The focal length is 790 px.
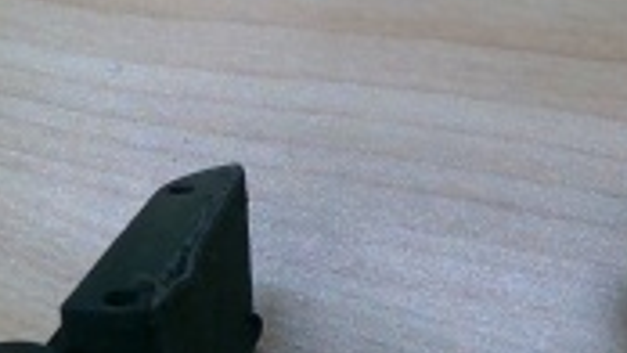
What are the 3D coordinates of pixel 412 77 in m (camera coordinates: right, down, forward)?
(0.016, -0.016, 0.127)

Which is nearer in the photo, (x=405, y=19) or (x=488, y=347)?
(x=488, y=347)

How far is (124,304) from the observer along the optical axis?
0.226 feet

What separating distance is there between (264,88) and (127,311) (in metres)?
0.07

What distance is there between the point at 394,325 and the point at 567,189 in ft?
0.11

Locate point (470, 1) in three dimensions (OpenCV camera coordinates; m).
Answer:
(0.027, -0.030, 0.135)

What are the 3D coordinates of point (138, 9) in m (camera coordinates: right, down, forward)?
(-0.029, -0.029, 0.140)

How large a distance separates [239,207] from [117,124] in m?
0.04

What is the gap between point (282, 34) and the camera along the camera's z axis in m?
0.13

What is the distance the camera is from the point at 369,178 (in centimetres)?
11.8

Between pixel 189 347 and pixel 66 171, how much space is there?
59mm

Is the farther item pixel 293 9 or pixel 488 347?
pixel 293 9

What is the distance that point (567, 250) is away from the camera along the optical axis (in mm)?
109

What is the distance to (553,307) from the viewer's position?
0.344ft

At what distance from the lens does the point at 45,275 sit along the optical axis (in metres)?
0.11

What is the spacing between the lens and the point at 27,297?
0.11m

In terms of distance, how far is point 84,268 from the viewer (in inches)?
4.51

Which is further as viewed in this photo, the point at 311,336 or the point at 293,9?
the point at 293,9

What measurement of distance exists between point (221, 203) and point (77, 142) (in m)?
0.05

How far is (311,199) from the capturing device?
0.12 metres

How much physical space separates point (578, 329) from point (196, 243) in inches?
2.19
